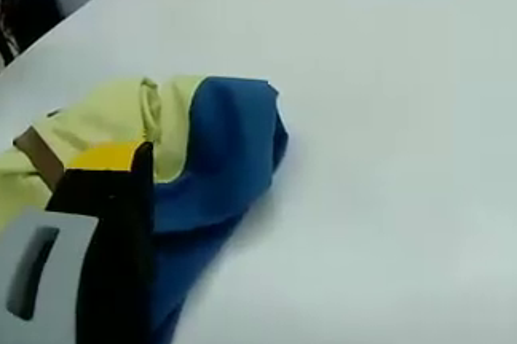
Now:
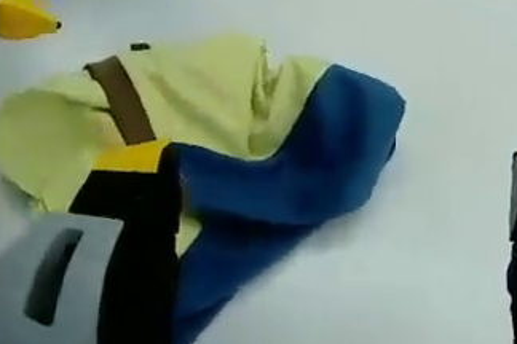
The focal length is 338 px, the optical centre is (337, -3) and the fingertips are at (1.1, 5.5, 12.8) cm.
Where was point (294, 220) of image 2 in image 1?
[208, 221]
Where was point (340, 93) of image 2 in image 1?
[214, 100]
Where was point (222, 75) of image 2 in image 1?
[114, 115]
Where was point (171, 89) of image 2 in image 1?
[80, 140]
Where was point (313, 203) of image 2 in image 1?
[219, 203]
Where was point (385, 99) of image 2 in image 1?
[256, 95]
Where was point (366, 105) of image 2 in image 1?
[238, 105]
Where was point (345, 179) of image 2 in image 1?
[233, 176]
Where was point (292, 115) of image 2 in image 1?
[183, 132]
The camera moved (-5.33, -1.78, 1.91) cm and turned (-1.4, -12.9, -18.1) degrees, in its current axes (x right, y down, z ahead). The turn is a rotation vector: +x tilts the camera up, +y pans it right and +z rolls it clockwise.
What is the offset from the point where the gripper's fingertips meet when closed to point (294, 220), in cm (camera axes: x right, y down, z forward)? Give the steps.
Match in image 1: (208, 221)
Lens distortion: too large to triangulate
Depth ≈ 15.1 cm
Right of the camera ≈ -2.3 cm
Down from the camera ≈ 12.0 cm
From the fingertips = (right, down, depth) - fingertips = (-2.3, 12.0, 15.1) - (1.1, 5.5, 12.8) = (-3.4, 6.5, 2.3) cm
Would the fingertips close on that exact spot? no
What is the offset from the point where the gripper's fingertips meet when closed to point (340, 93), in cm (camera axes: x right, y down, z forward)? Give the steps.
Match in image 1: (214, 100)
Lens distortion: too large to triangulate
Depth ≈ 21.2 cm
Right of the camera ≈ 0.2 cm
Down from the camera ≈ 6.2 cm
From the fingertips = (right, down, depth) - fingertips = (0.2, 6.2, 21.2) - (1.1, 5.5, 12.8) = (-0.9, 0.7, 8.4) cm
Would the fingertips close on that exact spot? no
